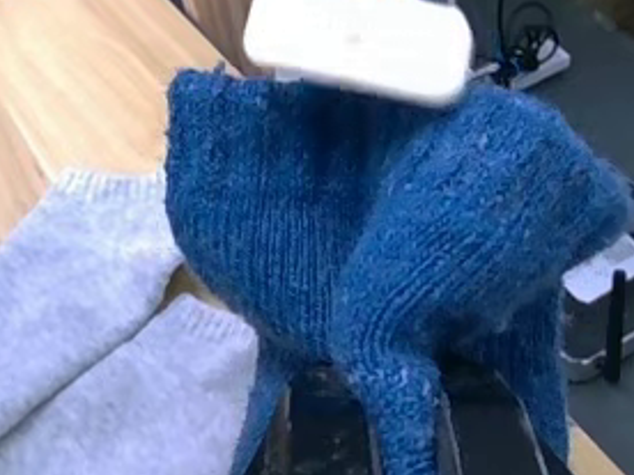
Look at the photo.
Of the two, point (189, 88) and point (97, 427), which is closest to the camera? point (189, 88)
Less than 0.11 m between the lens and point (423, 340)? Yes or no? Yes
Which object, point (504, 455) or point (67, 457), has more distance to the camera? point (67, 457)
For this image, determine the depth of point (60, 40). I need it in metres. Digits only. 0.479
Give an estimate of the distance between point (97, 427) and point (67, 457). I need it in metres. Digits only. 0.014
Given 0.04 m, is point (481, 460) nearer the camera than that? Yes or no? No
